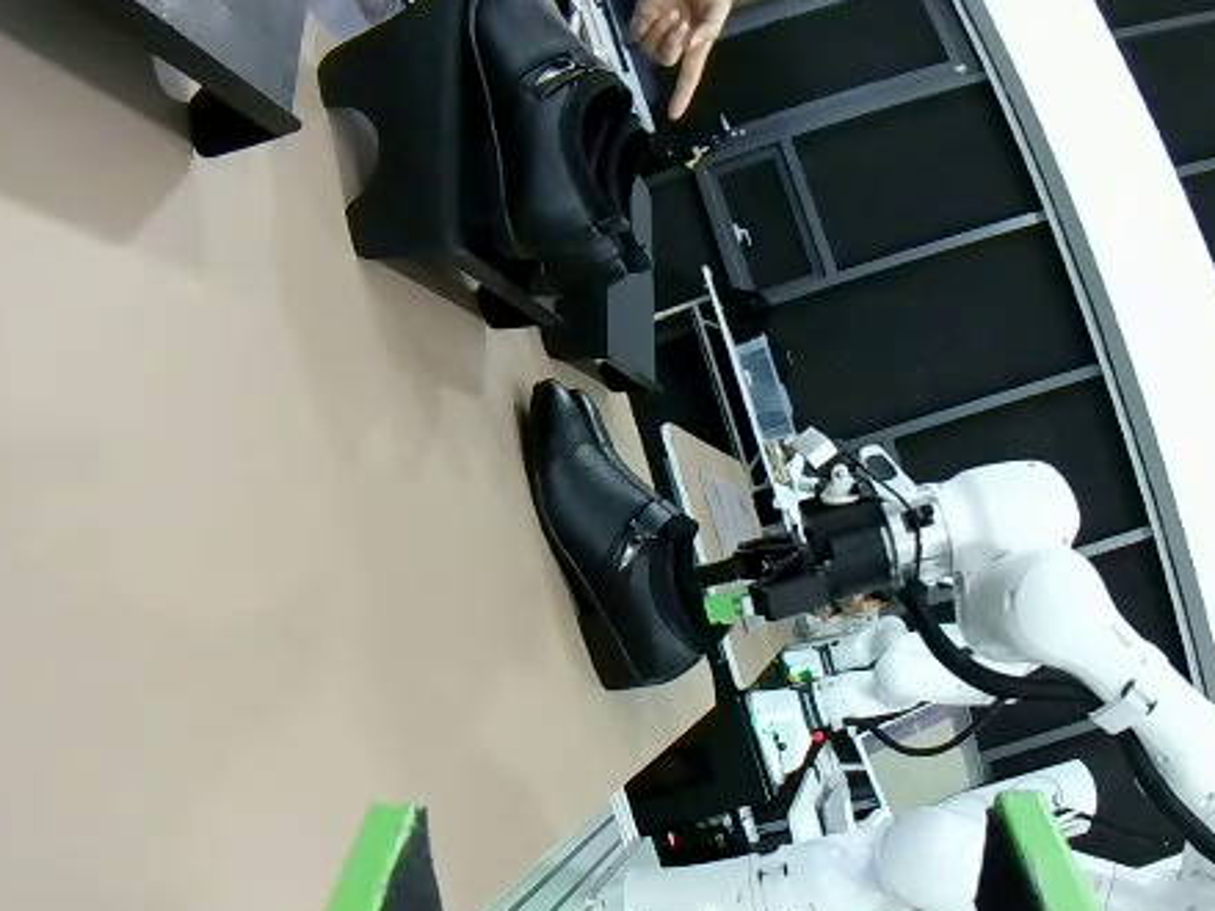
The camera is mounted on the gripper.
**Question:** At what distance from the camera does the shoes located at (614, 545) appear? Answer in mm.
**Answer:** The camera is 795 millimetres from the shoes located at (614, 545).

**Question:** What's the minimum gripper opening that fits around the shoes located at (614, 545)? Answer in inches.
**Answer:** About 4.4 inches across.

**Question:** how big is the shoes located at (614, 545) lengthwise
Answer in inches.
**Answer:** My estimate is 10.2 inches.

